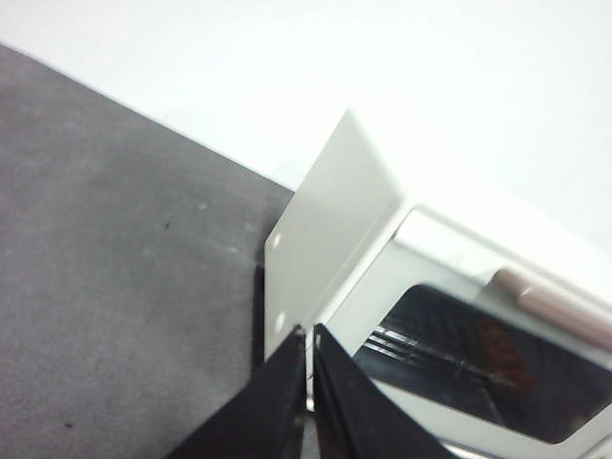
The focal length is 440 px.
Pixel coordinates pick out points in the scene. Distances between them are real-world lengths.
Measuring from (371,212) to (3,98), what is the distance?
1.560 feet

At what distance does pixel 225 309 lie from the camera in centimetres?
41.9

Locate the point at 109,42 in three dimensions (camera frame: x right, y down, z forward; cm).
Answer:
(-27.8, -26.4, 63.7)

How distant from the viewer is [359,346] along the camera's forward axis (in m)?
0.304

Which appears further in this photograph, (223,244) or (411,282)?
(223,244)

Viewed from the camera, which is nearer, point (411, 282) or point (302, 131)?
point (411, 282)

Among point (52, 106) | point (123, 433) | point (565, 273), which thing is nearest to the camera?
point (123, 433)

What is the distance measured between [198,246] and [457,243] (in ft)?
0.985

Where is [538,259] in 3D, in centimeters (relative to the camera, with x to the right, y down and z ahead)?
(14.8, 1.9, 28.4)

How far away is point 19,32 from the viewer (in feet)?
2.044

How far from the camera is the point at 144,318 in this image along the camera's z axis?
357 millimetres

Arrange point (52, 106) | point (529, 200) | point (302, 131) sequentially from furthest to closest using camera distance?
point (529, 200)
point (302, 131)
point (52, 106)

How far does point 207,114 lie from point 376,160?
450 mm

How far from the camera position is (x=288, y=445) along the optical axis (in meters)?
0.083

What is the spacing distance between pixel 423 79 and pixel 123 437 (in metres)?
0.614

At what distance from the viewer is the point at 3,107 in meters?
0.503

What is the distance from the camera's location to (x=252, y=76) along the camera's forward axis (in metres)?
0.671

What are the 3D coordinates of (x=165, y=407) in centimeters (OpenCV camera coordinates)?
(-9.5, 12.0, 30.3)

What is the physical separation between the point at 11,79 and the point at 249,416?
2.119ft

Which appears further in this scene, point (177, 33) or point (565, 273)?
point (177, 33)

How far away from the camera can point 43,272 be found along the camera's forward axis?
341 millimetres

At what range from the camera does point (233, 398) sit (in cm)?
8.1

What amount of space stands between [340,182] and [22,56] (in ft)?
1.814
